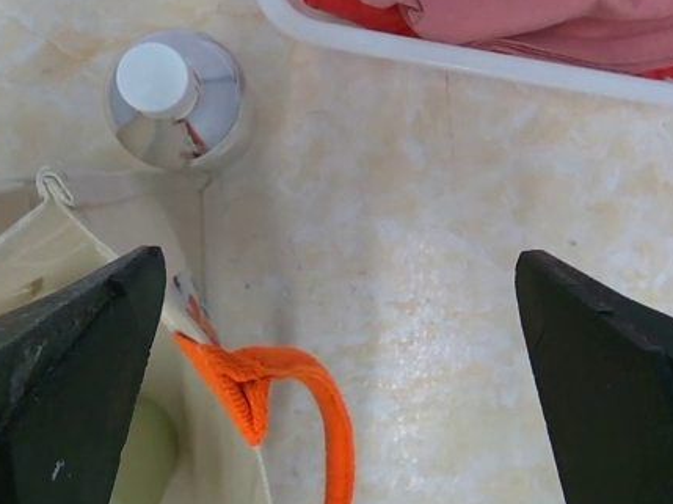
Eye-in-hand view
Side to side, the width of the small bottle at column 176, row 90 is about 6.8 centimetres.
